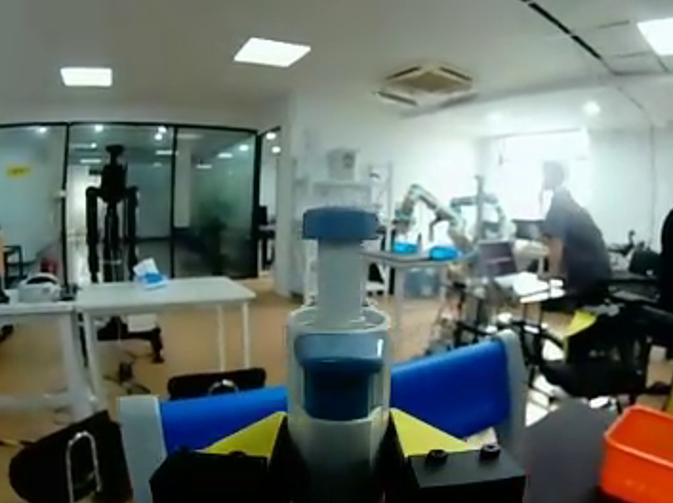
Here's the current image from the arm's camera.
the surface at [578, 479] camera depth: 0.45 m
spatial distance the surface at [227, 63] to the surface at [578, 479]: 4.27 m
the surface at [441, 134] camera depth: 5.82 m
the surface at [174, 21] z-depth: 2.69 m
more distant: the surface at [628, 442] or the surface at [633, 21]: the surface at [633, 21]
